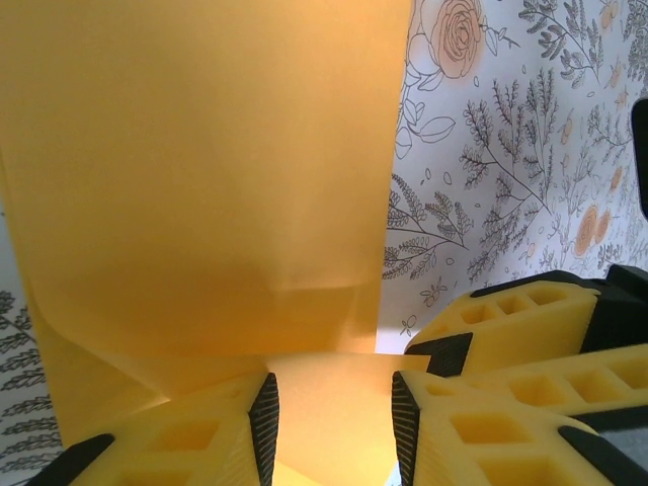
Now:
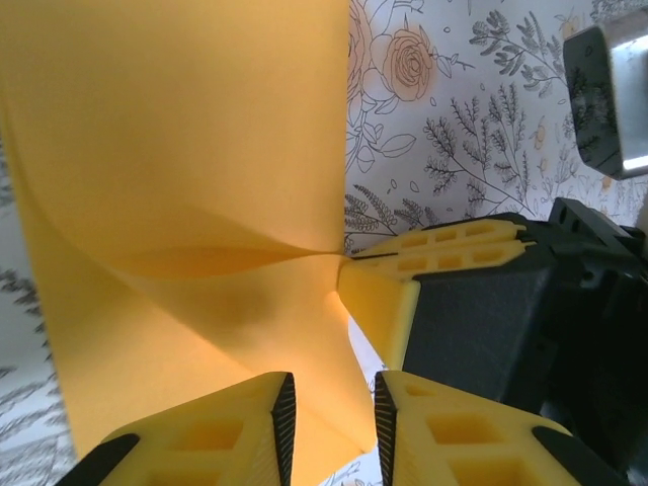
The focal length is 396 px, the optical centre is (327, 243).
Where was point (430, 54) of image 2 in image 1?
[480, 24]
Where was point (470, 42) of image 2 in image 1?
[519, 15]
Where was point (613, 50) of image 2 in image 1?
out of view
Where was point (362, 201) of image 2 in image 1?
[395, 192]
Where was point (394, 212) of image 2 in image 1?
[425, 205]
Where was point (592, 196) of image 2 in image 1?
[601, 197]
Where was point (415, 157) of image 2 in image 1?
[452, 144]
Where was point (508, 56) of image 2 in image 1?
[552, 37]
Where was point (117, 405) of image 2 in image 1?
hidden
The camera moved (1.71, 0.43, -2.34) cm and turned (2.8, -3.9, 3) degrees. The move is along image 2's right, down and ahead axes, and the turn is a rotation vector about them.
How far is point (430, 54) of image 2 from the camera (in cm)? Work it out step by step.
Match in image 1: (480, 24)
Lens distortion: small
Without the rotation = (480, 24) rotated by (-2.8, 3.9, -3) degrees = (496, 35)
Disparity in x = 496 - 430 = 66 px
Pixels from centre = 496 - 327 = 169 px
Depth = (focal length * move right - pixels from centre * move ahead) / disparity = (396 * 1.71 - 169 * (-2.34)) / 66 = (677.16 - (-395.46)) / 66 = 1072.62 / 66 = 16.3 cm
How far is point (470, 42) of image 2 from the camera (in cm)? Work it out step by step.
Match in image 1: (519, 15)
Lens distortion: small
Without the rotation = (519, 15) rotated by (-2.8, 3.9, -3) degrees = (536, 22)
Disparity in x = 536 - 470 = 66 px
Pixels from centre = 536 - 327 = 209 px
Depth = (focal length * move right - pixels from centre * move ahead) / disparity = (396 * 1.71 - 209 * (-2.34)) / 66 = (677.16 - (-489.06)) / 66 = 1166.22 / 66 = 17.7 cm
